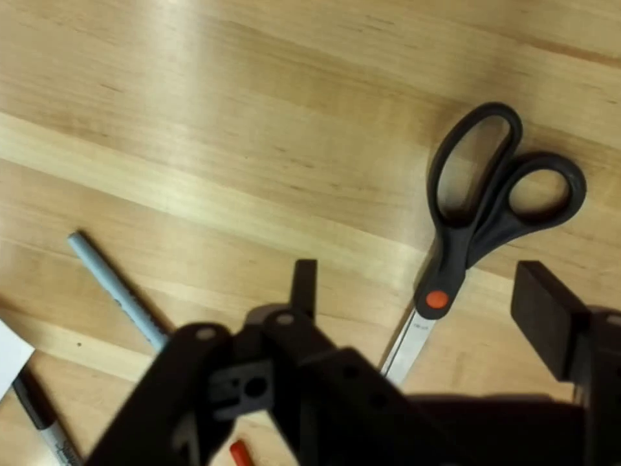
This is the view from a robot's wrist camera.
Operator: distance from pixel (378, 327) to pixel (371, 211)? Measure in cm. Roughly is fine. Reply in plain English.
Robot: Measured point to point, pixel (378, 327) and pixel (371, 211) are 7 centimetres apart.
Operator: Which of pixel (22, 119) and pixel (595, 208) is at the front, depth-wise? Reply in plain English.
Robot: Looking at pixel (22, 119) and pixel (595, 208), what sits nearer the lens is pixel (595, 208).
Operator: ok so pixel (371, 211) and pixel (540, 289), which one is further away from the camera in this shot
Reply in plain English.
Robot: Of pixel (371, 211) and pixel (540, 289), the one sitting further away is pixel (371, 211).
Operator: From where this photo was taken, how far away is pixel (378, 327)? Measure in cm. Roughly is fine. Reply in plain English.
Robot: The z-distance from the camera to pixel (378, 327) is 27 centimetres.
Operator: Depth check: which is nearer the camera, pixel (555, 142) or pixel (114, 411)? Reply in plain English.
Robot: Looking at pixel (555, 142) and pixel (114, 411), what sits nearer the lens is pixel (555, 142).
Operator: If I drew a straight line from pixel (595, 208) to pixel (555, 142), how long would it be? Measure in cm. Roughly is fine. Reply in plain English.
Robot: Pixel (595, 208) and pixel (555, 142) are 4 centimetres apart.
